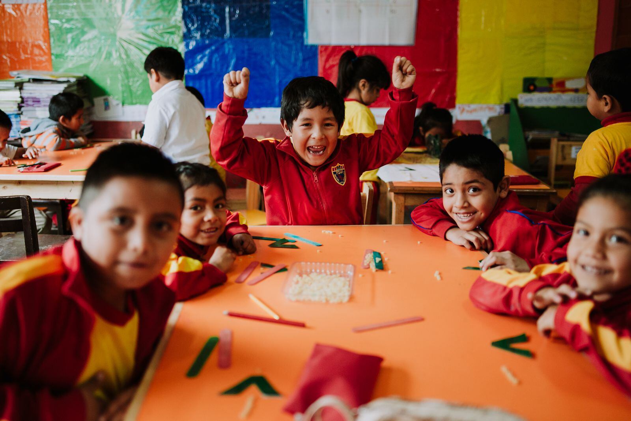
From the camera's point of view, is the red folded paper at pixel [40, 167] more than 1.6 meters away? yes
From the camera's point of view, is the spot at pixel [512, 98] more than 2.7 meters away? yes
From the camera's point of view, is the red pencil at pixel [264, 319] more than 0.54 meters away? yes
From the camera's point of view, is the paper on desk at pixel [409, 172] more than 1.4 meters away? yes
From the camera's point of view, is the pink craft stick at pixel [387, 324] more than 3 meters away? no
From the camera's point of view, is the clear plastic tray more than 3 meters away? no
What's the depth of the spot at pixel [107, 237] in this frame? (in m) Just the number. 1.1
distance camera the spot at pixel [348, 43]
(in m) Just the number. 3.8
